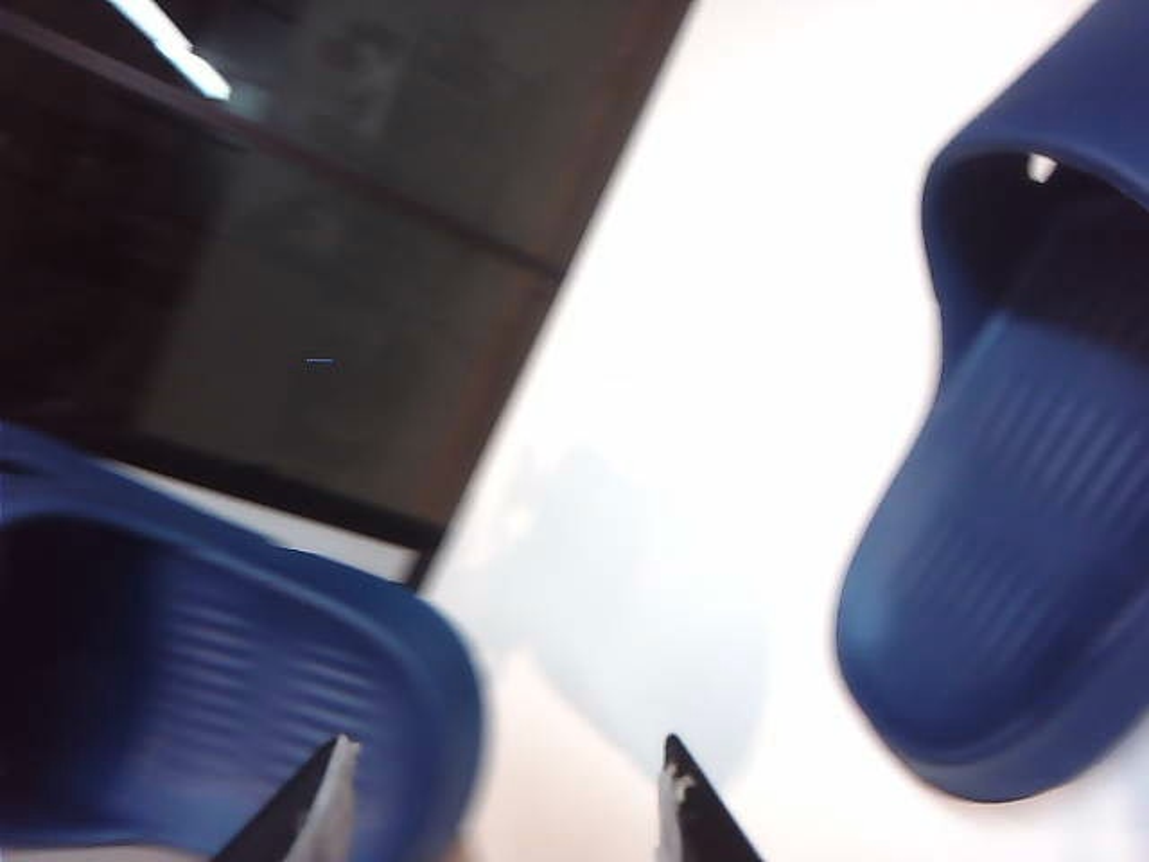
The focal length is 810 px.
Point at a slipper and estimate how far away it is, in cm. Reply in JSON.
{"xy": [995, 606], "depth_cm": 22.1}
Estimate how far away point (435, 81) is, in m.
2.756
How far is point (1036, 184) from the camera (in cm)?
23.9
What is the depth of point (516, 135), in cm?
286.7
